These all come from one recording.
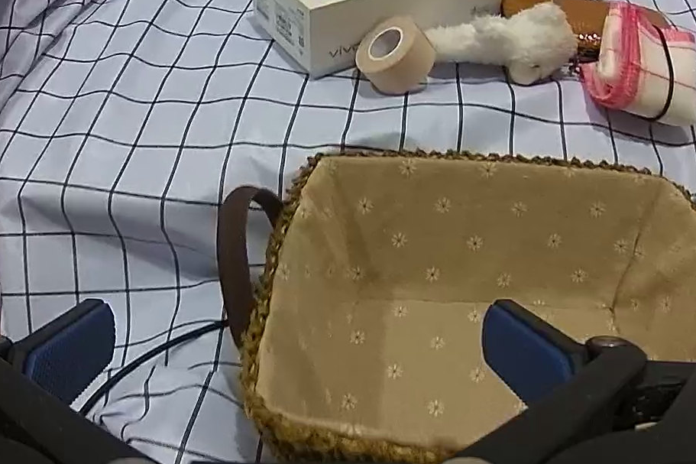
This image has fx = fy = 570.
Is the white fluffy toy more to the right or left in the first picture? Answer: Right
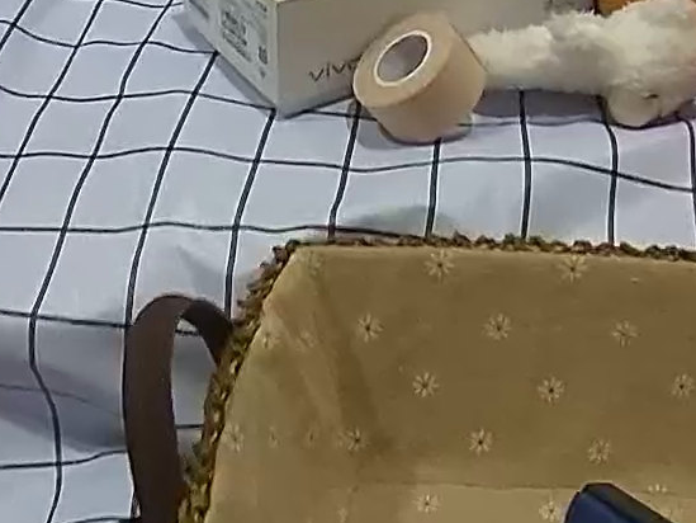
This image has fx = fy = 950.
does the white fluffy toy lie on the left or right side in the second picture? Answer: Right
